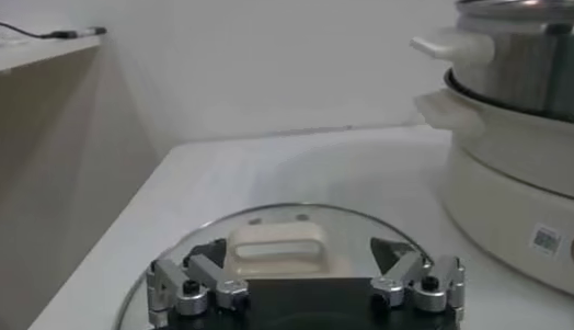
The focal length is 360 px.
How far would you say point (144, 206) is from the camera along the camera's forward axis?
1.569 feet

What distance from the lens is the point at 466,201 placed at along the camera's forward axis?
0.349 meters

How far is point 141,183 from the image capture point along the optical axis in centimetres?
73.2

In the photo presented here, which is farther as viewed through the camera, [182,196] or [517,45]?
[182,196]

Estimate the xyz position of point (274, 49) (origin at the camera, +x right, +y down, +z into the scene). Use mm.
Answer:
(-22, -197, 614)

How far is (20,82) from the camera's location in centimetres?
65.4

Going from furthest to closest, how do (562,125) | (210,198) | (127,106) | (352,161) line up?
(127,106), (352,161), (210,198), (562,125)

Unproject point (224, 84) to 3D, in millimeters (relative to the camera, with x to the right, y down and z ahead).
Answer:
(-114, -144, 643)

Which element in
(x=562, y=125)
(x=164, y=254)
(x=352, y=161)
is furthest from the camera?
(x=352, y=161)

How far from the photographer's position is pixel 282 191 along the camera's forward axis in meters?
0.481

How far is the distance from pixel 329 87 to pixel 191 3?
27.1 centimetres

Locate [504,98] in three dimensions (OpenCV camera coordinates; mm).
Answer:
(166, -51, 276)

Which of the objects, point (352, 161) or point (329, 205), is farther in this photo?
point (352, 161)

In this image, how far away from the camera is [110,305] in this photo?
12.84 inches

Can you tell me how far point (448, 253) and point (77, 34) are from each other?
0.617 m

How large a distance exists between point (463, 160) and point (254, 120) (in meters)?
0.404

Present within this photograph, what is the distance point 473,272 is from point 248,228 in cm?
20.5

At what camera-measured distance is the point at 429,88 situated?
2.063 ft

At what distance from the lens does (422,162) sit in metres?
0.518

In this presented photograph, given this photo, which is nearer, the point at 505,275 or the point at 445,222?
the point at 505,275

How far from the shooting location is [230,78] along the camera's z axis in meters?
0.637

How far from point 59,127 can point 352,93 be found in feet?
1.854

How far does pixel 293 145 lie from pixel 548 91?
0.409 m
